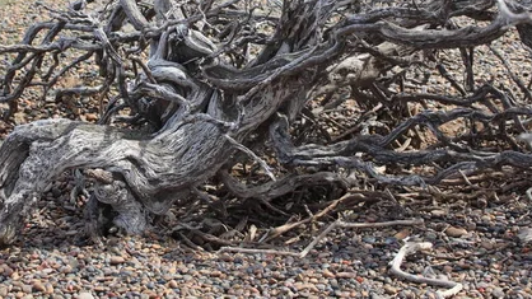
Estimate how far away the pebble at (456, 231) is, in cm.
505.5
